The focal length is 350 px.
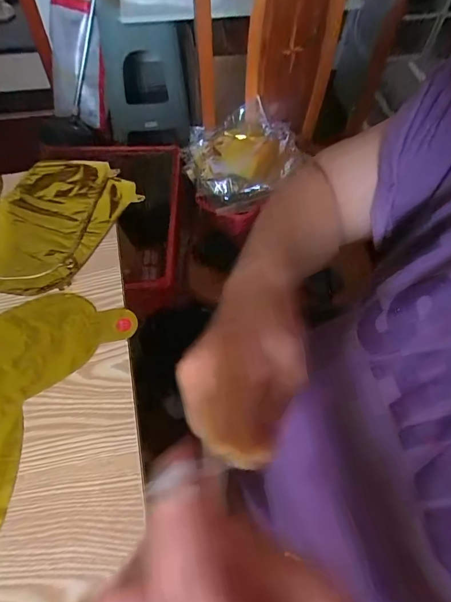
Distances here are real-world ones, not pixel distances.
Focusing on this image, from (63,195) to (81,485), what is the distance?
354 mm

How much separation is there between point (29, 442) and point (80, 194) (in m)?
0.311

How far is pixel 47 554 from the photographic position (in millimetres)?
241

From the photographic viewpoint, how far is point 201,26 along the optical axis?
1.121m

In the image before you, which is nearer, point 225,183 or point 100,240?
point 100,240

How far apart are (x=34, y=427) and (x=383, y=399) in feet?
0.948

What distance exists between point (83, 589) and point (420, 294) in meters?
0.308

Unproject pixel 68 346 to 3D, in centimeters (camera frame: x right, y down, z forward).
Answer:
(-16.0, 4.7, 34.1)

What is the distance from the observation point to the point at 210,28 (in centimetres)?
114.8

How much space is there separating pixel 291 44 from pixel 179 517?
103.7cm

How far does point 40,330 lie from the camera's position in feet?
1.154

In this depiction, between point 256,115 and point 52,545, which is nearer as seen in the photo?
point 52,545

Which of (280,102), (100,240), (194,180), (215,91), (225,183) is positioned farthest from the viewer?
(215,91)

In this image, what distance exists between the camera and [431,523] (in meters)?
0.181

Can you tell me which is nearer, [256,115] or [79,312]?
[79,312]

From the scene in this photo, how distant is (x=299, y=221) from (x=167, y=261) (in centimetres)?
60.0

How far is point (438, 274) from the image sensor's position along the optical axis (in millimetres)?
214

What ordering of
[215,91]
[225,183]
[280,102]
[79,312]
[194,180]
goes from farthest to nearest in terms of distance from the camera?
[215,91] → [280,102] → [194,180] → [225,183] → [79,312]

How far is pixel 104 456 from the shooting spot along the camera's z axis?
0.920 ft

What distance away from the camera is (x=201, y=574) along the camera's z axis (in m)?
0.086

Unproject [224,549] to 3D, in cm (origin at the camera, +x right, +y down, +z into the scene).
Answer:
(0.0, 7.5, 9.6)

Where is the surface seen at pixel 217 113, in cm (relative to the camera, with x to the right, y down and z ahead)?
(-3.9, -70.8, 143.9)

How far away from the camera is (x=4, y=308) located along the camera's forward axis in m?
0.365
